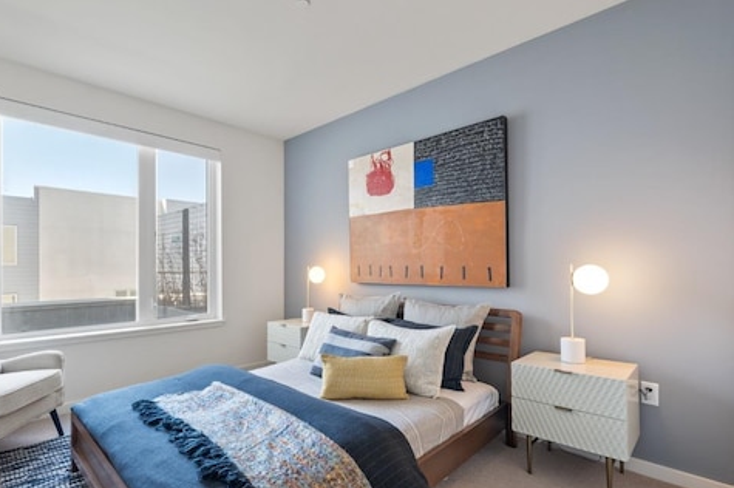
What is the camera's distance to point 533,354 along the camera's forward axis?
2514 millimetres

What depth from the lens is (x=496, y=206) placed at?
2.84 meters

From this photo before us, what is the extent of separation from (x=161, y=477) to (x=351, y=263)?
2641 millimetres

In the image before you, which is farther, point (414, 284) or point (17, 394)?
point (414, 284)

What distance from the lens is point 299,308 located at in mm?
4290

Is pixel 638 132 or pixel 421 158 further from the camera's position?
pixel 421 158

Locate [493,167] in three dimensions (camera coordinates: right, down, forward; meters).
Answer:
(0.87, -0.52, 2.87)

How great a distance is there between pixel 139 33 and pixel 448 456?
10.6 ft

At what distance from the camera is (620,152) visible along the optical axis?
2477 millimetres

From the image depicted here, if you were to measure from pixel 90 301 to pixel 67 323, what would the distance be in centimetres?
25

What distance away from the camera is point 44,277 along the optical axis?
2.83 m

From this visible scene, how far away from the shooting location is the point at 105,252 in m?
3.20

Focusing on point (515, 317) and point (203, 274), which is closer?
point (515, 317)

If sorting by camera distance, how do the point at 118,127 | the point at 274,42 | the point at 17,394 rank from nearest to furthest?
1. the point at 17,394
2. the point at 274,42
3. the point at 118,127

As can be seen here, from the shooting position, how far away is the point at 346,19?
2.47 m

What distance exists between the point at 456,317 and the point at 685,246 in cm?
128

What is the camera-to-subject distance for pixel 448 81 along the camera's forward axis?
126 inches

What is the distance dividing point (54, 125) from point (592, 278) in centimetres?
400

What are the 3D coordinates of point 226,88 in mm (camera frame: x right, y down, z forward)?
(-1221, -1308, 3248)

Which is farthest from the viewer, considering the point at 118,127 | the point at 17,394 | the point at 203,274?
the point at 203,274

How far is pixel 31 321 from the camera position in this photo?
2.73 meters

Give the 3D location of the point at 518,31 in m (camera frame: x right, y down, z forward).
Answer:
(0.95, -1.36, 2.73)

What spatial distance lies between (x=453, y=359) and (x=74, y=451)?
7.46 ft
